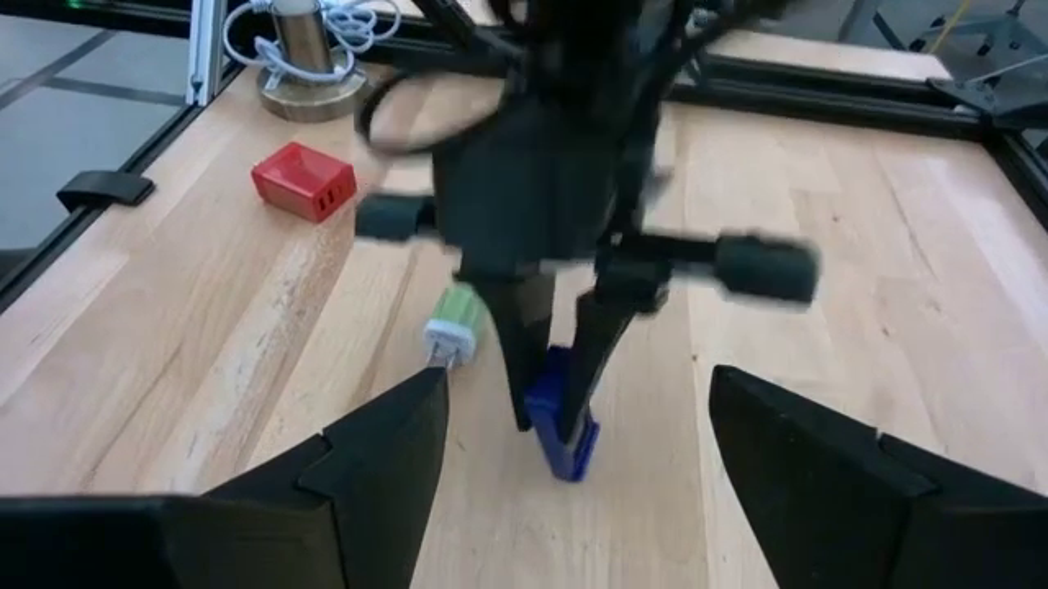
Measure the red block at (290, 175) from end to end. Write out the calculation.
Physical size ≈ 6.6 cm
Endpoints: (258, 163), (348, 199)
Size in the image = sqrt((348 - 258)^2 + (199 - 163)^2) = 97 px
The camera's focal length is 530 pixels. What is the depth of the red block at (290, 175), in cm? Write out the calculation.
Depth = focal length * physical size / size in the image = 530 * 6.6 / 97 = 36.1 cm
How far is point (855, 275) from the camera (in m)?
0.38
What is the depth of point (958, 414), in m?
0.31
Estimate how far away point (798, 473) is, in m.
0.08
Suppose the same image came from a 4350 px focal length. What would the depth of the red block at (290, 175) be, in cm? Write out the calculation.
Depth = focal length * physical size / size in the image = 4350 * 6.6 / 97 = 296.0 cm
